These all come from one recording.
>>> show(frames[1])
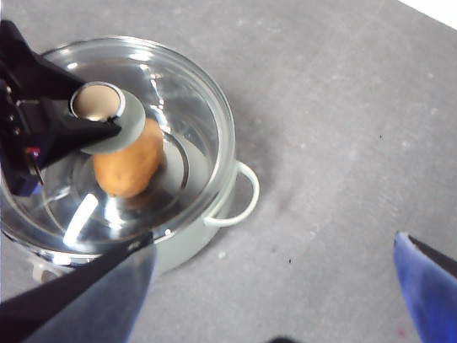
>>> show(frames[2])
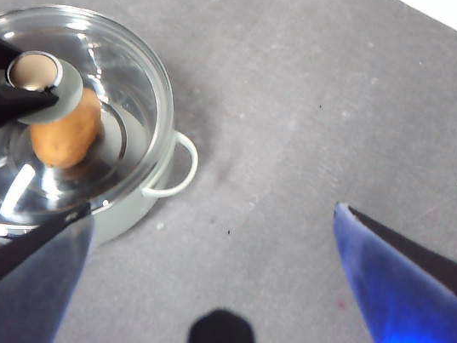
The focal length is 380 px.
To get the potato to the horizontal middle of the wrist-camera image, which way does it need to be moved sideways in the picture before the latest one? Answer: right
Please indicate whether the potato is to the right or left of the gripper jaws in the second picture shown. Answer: left
